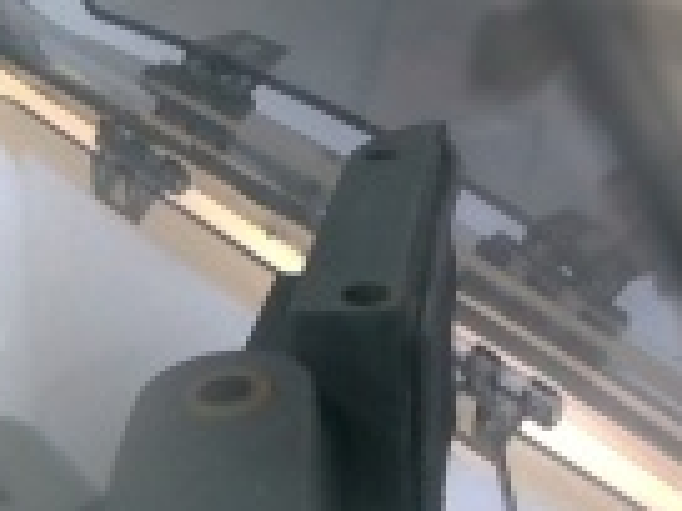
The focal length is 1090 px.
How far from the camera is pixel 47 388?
32.3cm

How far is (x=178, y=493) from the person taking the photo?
0.063 m

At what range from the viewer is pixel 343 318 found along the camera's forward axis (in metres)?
0.075

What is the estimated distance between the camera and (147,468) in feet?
0.214

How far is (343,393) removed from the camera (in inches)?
2.96

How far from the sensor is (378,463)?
7.5 centimetres

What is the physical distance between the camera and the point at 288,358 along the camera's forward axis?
0.074m

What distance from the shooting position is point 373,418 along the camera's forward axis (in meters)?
0.075
